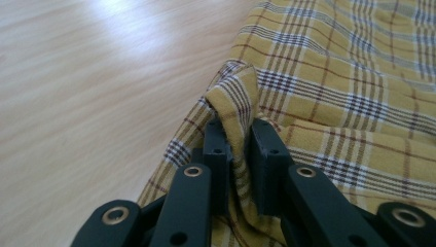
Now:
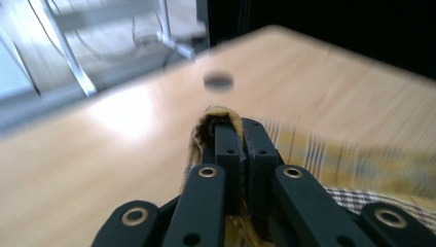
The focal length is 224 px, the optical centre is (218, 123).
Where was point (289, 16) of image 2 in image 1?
out of view
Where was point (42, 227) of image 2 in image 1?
out of view
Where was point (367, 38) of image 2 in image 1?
out of view
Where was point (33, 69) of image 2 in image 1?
out of view
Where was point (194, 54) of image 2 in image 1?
out of view
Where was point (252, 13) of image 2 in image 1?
out of view
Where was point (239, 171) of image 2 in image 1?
on the gripper
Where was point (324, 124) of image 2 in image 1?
out of view
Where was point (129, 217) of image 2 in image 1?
on the gripper
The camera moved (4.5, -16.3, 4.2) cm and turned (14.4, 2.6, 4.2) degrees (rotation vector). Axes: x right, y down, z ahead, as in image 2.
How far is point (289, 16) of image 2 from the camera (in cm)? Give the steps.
Match in image 1: out of view, so can't triangulate
Estimated depth ≈ 107.8 cm
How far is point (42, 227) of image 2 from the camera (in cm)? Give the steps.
Match in image 1: out of view, so can't triangulate
Estimated depth ≈ 19.2 cm
